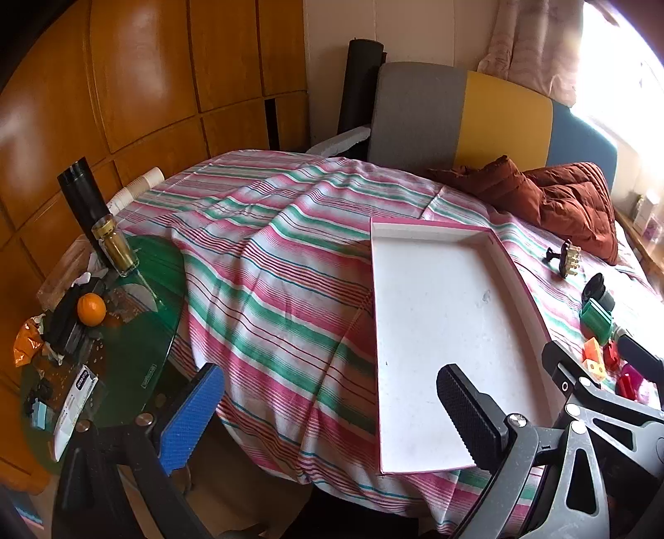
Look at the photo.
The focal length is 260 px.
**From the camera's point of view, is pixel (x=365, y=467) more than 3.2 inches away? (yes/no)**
Yes

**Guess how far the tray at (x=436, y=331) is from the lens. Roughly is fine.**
Roughly 9 inches from the viewpoint.

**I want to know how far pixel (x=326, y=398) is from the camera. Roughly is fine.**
About 8 inches.

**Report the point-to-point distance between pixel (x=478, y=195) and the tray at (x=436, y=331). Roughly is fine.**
Looks like 15 inches.

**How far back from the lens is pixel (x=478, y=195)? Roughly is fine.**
Maybe 17 inches.

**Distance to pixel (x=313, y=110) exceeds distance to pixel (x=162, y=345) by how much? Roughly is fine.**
It's 40 inches farther away.

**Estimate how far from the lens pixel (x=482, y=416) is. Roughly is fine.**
It's about 3 inches away.

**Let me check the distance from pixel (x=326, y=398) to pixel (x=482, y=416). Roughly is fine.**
Straight line: 6 inches.

